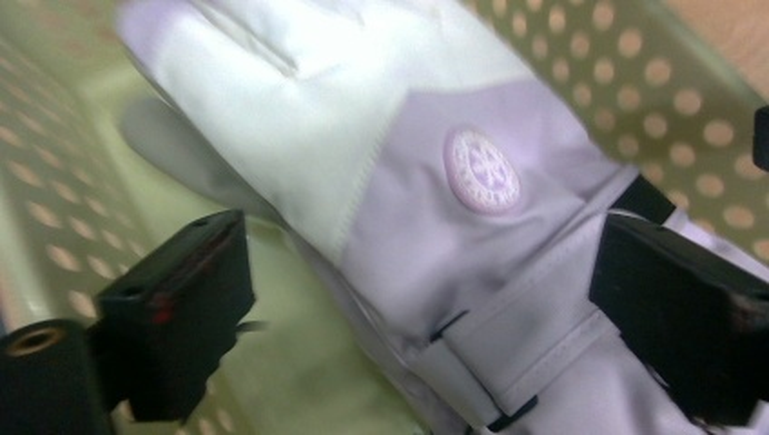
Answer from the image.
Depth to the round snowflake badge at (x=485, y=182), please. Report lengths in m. Looks like 0.117 meters.
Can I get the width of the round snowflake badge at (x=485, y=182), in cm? 2.7 centimeters wide.
